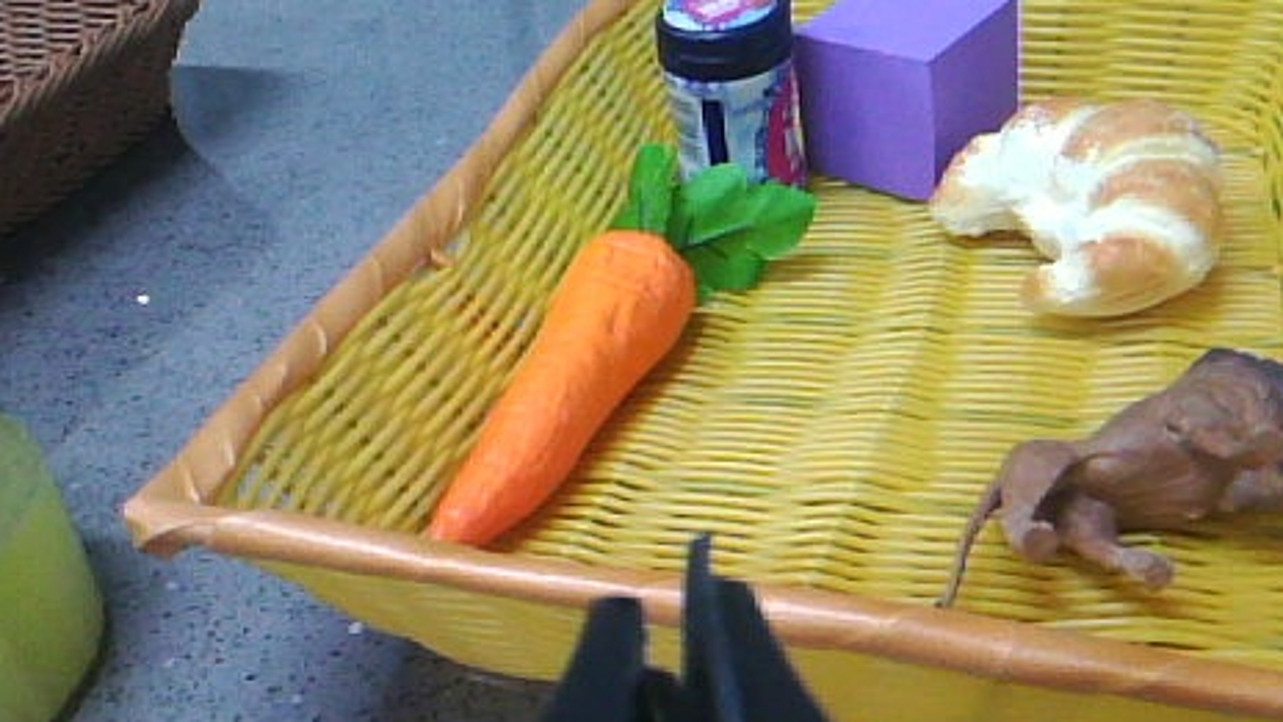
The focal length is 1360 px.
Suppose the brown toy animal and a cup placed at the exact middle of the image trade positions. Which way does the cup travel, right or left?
right
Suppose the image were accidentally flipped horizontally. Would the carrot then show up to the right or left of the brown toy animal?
right
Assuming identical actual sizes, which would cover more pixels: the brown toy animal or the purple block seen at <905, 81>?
the brown toy animal
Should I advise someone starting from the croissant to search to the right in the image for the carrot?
no
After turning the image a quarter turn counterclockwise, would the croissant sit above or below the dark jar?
above
